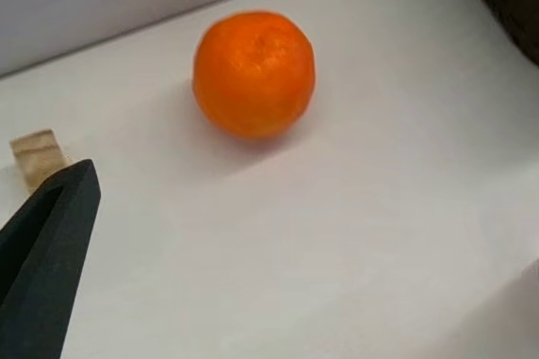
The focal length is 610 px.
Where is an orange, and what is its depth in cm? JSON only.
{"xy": [253, 73], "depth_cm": 34.4}
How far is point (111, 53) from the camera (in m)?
0.415
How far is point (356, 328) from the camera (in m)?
0.361
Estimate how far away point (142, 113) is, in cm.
39.9
